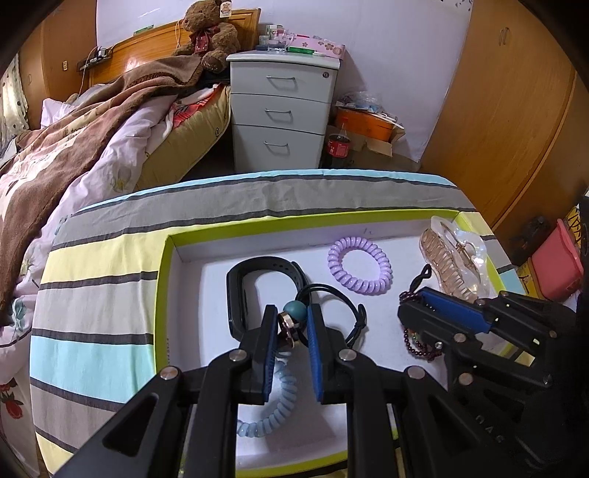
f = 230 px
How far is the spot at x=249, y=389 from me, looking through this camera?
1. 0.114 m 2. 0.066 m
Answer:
2
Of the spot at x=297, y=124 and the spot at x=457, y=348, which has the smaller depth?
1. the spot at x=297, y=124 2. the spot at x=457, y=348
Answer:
2
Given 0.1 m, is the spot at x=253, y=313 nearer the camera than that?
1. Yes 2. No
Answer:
2
